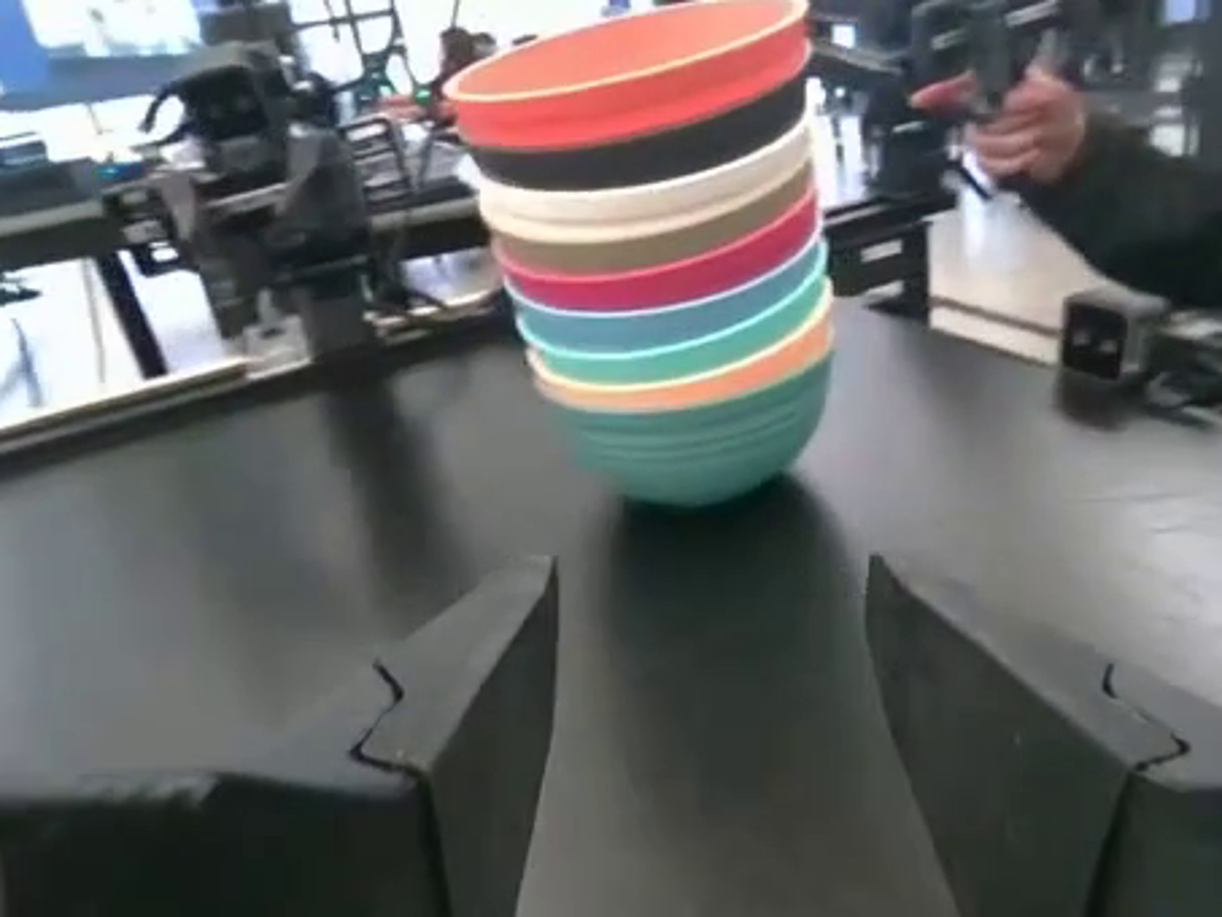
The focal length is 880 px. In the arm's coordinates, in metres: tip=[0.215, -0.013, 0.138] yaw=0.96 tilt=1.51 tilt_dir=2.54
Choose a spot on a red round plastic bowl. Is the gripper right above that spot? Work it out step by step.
Red round plastic bowl: at (597, 84)
Where the gripper would land: below the image
Gap right in the image ~ -0.015 m
Gap up in the image ~ 0.235 m
Image right, in the arm's axes = (cos(yaw), sin(yaw)) = (cos(0.96), sin(0.96)) = (0.574, 0.819)
Image up, in the arm's axes = (-sin(yaw), cos(yaw)) = (-0.819, 0.574)
Move = gap right * image right + gap up * image up = -0.015 * (0.574, 0.819) + 0.235 * (-0.819, 0.574) = (-0.201, 0.123) m
New position = tip + move = (0.215, -0.013) + (-0.201, 0.123) = (0.014, 0.110) m
Distance to move = sqrt((-0.201)**2 + 0.123**2) = 0.236 m
Lined up (within 0.02 m)? 0.236 >= 0.02, so no
